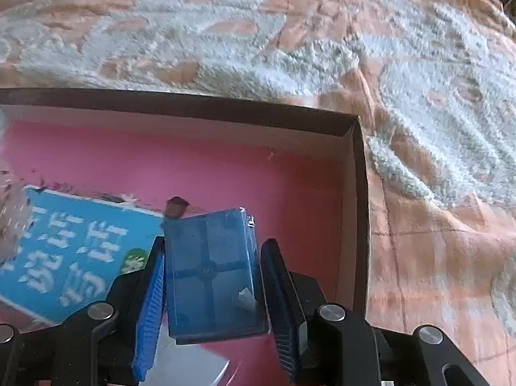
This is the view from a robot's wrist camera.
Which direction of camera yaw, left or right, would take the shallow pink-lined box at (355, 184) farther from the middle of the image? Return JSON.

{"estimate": "left"}

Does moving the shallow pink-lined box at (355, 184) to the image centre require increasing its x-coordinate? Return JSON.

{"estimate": "no"}

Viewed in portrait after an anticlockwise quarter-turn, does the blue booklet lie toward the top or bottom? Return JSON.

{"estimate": "bottom"}

